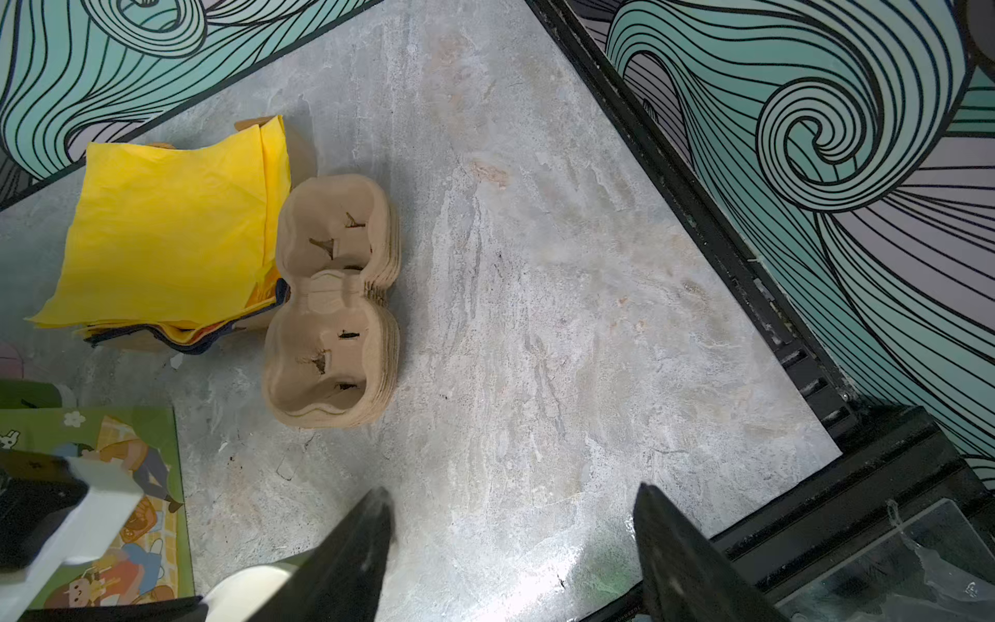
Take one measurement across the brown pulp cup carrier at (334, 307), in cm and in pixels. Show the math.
Actual size: about 21.5 cm
Edge pixels: (327, 426), (342, 175)
Size in the image = sqrt((342 - 327)^2 + (426 - 175)^2) = 251 px
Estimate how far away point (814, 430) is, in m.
0.325
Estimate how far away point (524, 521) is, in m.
0.326
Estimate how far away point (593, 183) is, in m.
0.404
